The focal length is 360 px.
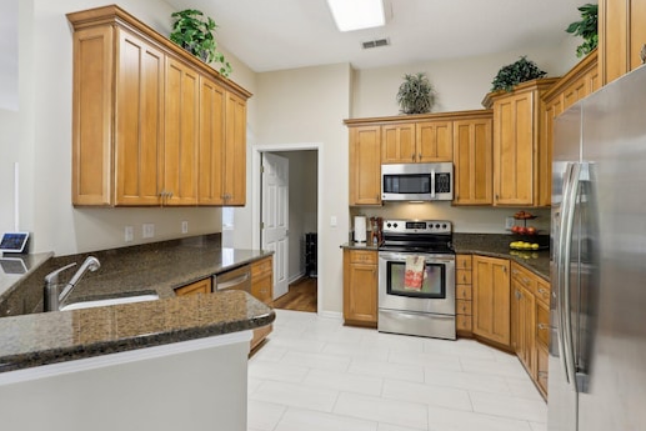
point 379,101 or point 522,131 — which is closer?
point 522,131

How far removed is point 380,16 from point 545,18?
1600mm

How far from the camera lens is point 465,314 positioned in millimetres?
3821

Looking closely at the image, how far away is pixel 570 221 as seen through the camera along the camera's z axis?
4.49 feet

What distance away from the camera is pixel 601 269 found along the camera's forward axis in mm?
1263

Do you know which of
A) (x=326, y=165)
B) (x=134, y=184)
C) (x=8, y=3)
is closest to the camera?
(x=134, y=184)

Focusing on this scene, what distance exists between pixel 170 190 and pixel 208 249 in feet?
3.38

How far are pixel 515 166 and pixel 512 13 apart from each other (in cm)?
140

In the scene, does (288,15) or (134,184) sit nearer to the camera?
(134,184)

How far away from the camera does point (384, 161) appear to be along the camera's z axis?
424cm

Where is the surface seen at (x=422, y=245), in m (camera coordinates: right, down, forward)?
(1.14, 0.34, 4.28)

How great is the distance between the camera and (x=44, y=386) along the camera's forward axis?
2.12 ft

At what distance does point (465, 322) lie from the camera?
3825mm

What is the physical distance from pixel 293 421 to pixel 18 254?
1906 mm

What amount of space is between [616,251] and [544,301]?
165 centimetres

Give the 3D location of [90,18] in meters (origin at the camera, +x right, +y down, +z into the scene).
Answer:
(-1.41, -1.19, 2.03)

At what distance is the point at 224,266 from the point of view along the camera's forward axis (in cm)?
259

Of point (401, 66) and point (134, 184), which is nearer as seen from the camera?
point (134, 184)

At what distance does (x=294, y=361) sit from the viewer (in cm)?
316

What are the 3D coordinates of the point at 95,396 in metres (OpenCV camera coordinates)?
(-0.45, 0.35, 0.69)

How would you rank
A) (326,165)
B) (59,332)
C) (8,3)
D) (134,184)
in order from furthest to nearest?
1. (326,165)
2. (8,3)
3. (134,184)
4. (59,332)

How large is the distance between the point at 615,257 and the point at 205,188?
266cm

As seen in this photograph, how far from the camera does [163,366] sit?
0.75m
